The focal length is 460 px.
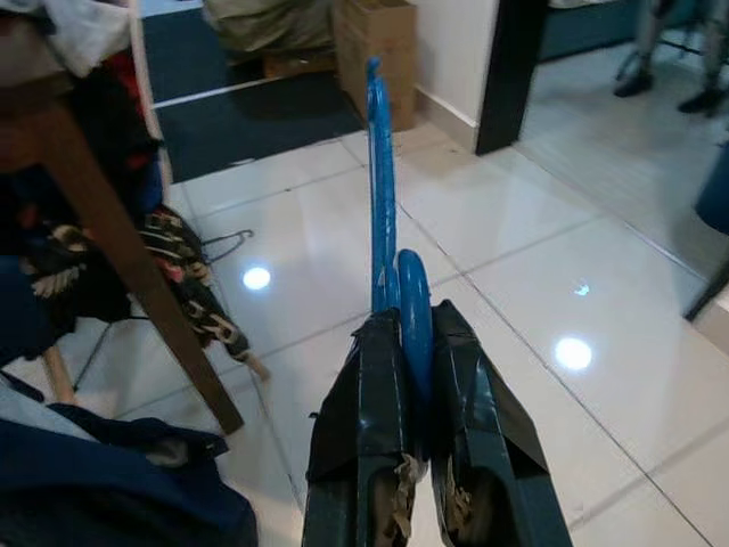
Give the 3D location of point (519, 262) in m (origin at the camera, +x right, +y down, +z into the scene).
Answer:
(0.388, -0.013, 1.141)

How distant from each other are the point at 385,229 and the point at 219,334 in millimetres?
618

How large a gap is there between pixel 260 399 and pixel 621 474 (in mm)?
673

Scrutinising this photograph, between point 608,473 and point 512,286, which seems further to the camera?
point 512,286

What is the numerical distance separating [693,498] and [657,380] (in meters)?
0.218

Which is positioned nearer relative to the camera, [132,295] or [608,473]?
[132,295]

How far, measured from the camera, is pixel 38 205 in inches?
21.93

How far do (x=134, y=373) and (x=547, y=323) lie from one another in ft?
2.913

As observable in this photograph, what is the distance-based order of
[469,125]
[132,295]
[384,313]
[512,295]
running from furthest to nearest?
[469,125]
[512,295]
[132,295]
[384,313]

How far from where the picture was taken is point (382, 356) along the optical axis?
0.075 m

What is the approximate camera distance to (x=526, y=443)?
0.065 meters

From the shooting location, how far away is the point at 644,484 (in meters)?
0.789

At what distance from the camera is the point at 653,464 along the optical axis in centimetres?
81.0

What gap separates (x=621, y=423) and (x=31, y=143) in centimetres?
98.3

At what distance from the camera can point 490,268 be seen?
113.4 cm

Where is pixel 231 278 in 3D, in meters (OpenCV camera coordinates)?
(-0.326, 0.027, 1.145)

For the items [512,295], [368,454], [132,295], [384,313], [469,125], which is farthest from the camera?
[469,125]

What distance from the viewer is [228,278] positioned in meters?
1.145

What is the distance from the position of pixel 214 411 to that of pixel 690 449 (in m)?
0.853

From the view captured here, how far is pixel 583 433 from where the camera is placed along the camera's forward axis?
850 mm

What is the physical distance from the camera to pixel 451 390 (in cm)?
7.1

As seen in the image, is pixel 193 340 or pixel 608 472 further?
pixel 608 472

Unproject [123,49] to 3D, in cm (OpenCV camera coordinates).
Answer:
(-28.8, -26.2, 55.3)
